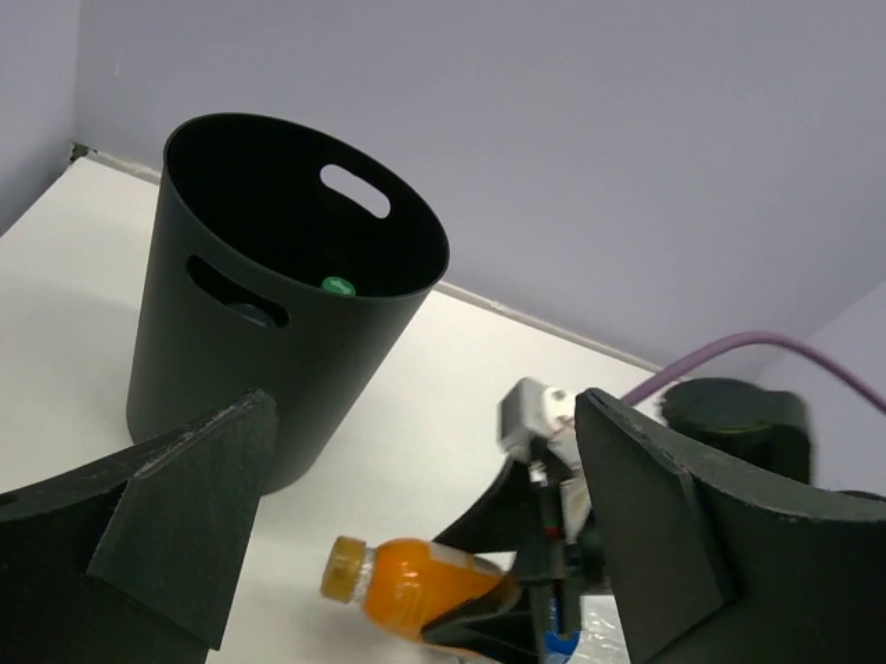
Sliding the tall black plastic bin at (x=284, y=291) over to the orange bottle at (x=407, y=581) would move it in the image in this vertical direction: down.
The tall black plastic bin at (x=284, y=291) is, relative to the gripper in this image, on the left.
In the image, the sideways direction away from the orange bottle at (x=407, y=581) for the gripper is right.
